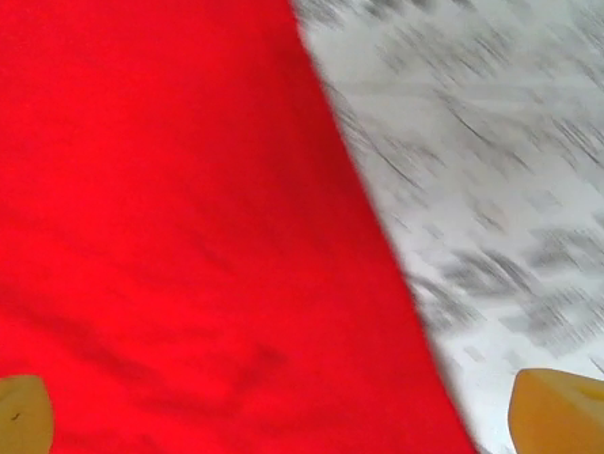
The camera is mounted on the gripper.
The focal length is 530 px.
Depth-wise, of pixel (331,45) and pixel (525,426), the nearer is pixel (525,426).
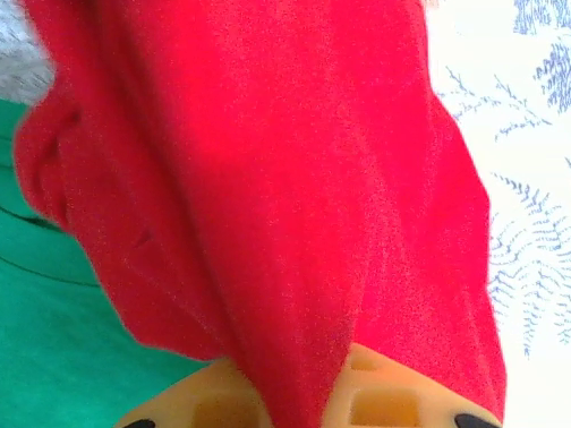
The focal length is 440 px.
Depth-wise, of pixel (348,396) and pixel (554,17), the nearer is pixel (348,396).
